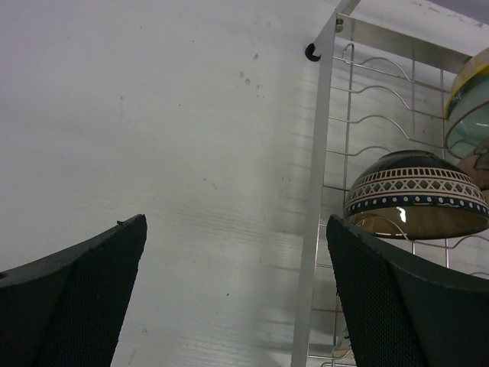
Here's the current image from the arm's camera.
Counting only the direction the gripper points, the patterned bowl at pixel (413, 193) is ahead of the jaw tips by 5.7 centimeters.
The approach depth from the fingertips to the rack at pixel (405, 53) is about 27.5 centimeters.
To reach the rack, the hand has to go right.
